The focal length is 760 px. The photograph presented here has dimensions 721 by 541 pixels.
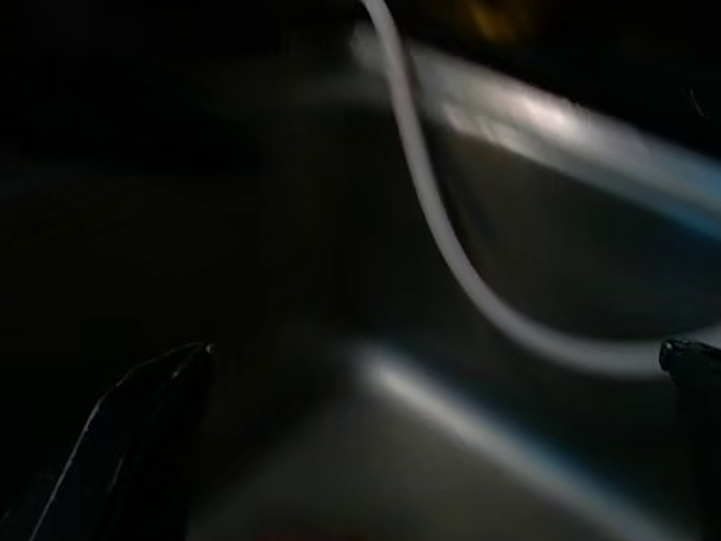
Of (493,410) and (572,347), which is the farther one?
(493,410)

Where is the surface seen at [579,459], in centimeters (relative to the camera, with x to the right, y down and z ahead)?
(12.6, 10.9, 43.5)

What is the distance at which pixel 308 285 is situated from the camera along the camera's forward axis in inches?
18.44

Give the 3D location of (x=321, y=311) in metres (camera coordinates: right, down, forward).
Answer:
(-0.025, 0.025, 0.482)

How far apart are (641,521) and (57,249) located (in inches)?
13.34

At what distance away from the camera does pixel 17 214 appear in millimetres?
317

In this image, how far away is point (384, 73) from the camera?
1.410ft

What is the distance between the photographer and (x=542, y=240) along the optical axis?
402 millimetres

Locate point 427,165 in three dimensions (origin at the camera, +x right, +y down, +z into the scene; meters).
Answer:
(0.036, -0.057, 0.404)

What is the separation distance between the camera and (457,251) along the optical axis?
1.303 ft

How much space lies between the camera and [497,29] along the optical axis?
1.414ft

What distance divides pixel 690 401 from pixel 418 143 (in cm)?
31.6

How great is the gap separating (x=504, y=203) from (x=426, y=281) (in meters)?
0.069

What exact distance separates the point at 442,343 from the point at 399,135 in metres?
0.131

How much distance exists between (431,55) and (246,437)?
0.249 meters

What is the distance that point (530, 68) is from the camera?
0.404 metres

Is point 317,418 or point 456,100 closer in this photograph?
point 456,100

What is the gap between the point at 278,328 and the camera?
48.0cm

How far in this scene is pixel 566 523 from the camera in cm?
43.4

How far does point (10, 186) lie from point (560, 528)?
1.107ft

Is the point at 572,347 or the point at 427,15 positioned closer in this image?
the point at 572,347
